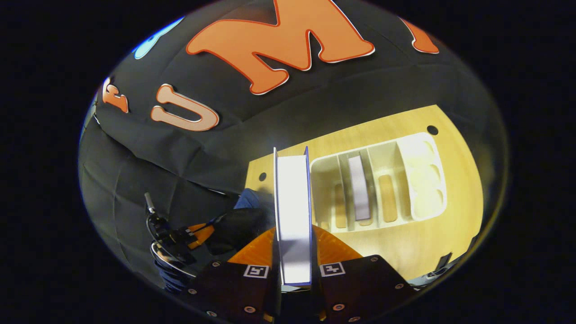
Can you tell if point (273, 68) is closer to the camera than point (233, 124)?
yes
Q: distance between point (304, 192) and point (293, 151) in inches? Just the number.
23.4
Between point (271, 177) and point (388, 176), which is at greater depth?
point (271, 177)
